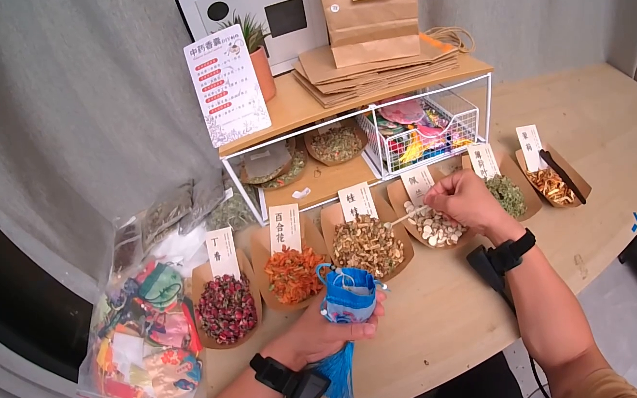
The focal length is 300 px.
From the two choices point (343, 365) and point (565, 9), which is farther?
point (565, 9)

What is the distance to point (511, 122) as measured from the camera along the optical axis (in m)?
0.596

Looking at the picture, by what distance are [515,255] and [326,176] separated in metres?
0.373

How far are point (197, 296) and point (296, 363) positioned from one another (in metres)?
0.219

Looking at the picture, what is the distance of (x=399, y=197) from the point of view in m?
0.510

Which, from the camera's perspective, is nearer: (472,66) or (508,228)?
(508,228)

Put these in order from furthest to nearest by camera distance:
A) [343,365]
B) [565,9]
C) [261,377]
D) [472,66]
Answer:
[565,9]
[472,66]
[343,365]
[261,377]

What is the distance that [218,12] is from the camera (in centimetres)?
44.7

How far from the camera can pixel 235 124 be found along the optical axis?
437 millimetres

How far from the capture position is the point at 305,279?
44.3cm

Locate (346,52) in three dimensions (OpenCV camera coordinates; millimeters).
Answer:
(42, -246, 453)

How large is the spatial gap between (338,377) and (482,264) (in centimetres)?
25.5

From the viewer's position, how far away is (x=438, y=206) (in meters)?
0.380

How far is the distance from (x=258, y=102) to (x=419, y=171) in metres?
0.305

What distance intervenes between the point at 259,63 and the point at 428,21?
16.24 inches

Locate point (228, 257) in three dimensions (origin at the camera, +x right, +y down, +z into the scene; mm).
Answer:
(-159, 101, 494)

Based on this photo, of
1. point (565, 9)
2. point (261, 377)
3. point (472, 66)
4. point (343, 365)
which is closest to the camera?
point (261, 377)

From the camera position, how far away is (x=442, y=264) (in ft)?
1.391

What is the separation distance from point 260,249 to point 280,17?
44.5cm

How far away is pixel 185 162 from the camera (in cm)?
67.3

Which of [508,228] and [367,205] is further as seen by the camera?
[367,205]

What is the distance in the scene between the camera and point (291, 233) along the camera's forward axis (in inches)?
20.08

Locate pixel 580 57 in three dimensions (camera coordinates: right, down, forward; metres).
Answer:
(0.957, -0.552, 0.683)
